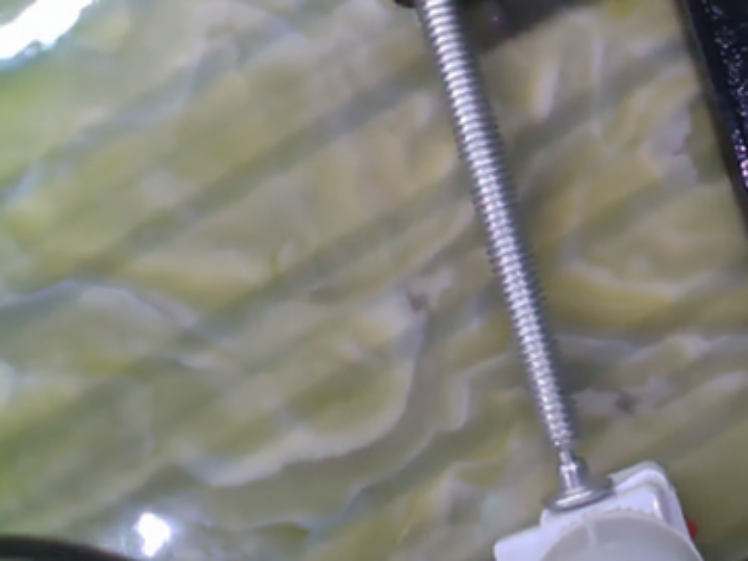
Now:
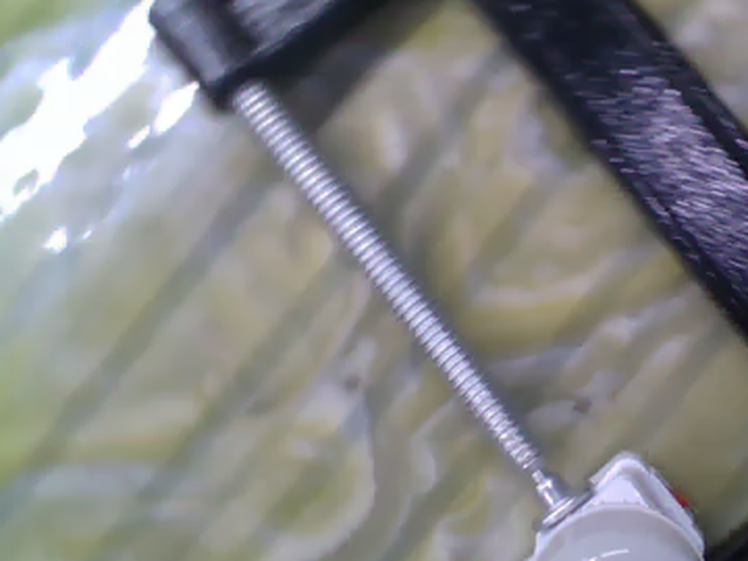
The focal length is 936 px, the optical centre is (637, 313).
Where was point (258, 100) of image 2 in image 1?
[441, 5]
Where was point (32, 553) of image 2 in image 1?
[54, 352]
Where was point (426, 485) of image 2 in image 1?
[453, 424]
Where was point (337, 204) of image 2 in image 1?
[477, 131]
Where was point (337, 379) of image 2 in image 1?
[407, 294]
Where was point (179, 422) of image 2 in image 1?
[243, 280]
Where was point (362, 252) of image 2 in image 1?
[483, 185]
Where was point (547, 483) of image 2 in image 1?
[571, 466]
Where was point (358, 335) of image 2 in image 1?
[442, 260]
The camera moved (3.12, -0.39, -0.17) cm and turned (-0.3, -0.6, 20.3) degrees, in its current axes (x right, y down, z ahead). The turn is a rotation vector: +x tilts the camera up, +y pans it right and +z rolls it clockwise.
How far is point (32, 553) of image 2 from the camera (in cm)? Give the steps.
In image 1: (54, 352)
Lens distortion: small
With the camera's turn undone = (54, 352) rotated by (0.3, 0.6, -20.3) degrees = (116, 544)
Disparity in x = 116 - 32 = 84 px
Pixels from centre = 116 - 637 = -521 px
Depth = (focal length · move right - pixels from centre · move ahead) / disparity = (936 · 3.12 - (-521) · (-0.17)) / 84 = (2920.32 - 88.57) / 84 = 2831.75 / 84 = 33.7 cm
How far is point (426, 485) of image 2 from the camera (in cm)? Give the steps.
In image 1: (453, 424)
Lens distortion: small
With the camera's turn undone = (453, 424) rotated by (0.3, 0.6, -20.3) degrees = (512, 474)
Disparity in x = 512 - 426 = 86 px
Pixels from centre = 512 - 637 = -125 px
Depth = (focal length · move right - pixels from centre · move ahead) / disparity = (936 · 3.12 - (-125) · (-0.17)) / 86 = (2920.32 - 21.25) / 86 = 2899.07 / 86 = 33.7 cm
